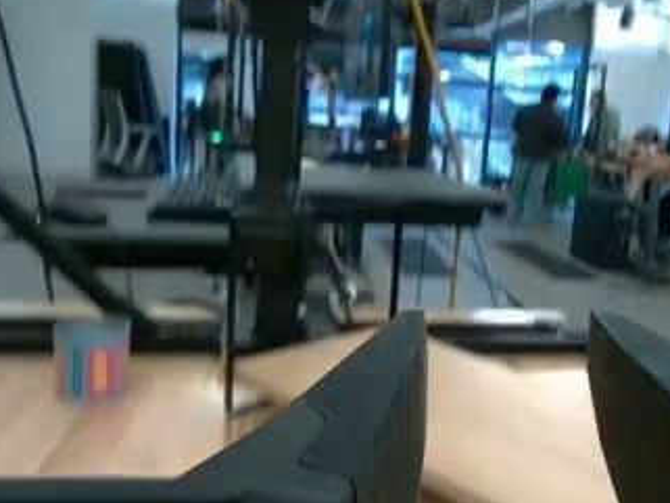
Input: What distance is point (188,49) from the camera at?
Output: 5.3m
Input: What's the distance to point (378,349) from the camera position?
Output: 0.1m
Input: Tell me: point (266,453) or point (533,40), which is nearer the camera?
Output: point (266,453)
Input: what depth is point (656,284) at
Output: 4.7m
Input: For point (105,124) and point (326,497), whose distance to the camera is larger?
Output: point (105,124)
